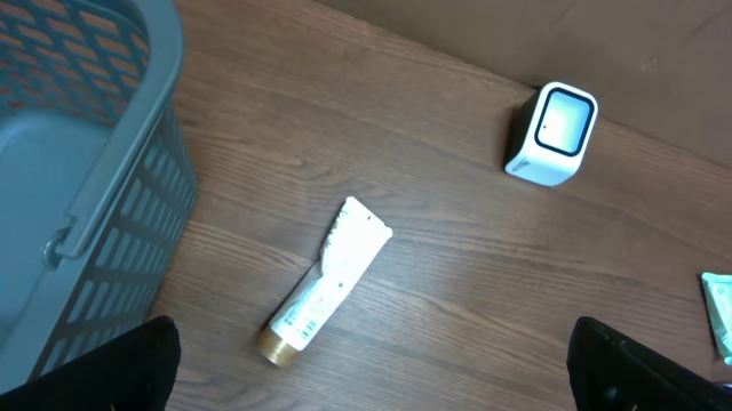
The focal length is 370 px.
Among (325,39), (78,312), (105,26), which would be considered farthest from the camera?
(325,39)

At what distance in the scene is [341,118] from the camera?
20.77 inches

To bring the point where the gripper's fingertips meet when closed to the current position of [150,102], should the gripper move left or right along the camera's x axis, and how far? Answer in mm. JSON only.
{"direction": "left", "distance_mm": 123}

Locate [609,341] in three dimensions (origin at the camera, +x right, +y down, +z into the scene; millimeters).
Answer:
(49, 27, 74)

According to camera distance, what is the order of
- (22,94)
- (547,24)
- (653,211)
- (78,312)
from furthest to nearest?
(653,211) → (547,24) → (22,94) → (78,312)

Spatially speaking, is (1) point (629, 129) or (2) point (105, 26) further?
(1) point (629, 129)

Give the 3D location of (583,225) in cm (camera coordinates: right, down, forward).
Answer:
(32.8, 2.8, 56.1)

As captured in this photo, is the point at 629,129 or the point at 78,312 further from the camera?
the point at 629,129

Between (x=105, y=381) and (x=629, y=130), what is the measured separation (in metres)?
0.76

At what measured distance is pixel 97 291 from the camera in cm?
25.2

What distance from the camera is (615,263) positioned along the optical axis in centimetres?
55.6

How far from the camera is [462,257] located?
51.3 centimetres

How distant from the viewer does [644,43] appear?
480mm

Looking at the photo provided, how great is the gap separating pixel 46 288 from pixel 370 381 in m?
0.36

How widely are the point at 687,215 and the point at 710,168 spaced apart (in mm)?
111

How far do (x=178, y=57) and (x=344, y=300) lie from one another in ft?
1.10

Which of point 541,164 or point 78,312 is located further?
point 541,164

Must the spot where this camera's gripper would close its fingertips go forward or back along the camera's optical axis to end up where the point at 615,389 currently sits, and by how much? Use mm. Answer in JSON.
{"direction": "back", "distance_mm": 24}

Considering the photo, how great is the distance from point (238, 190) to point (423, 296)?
278 mm

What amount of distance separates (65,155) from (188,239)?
17.4cm

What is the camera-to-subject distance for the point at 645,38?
0.47 meters

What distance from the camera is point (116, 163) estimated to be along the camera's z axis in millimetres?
198

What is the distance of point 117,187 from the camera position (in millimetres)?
201

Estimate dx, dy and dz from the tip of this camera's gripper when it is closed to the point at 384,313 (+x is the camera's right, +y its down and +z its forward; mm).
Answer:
(22, 102, 380)

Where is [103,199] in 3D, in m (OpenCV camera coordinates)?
(-0.139, -0.004, 0.194)

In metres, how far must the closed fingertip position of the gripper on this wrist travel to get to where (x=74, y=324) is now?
0.24

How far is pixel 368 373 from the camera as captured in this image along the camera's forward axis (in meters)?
0.45
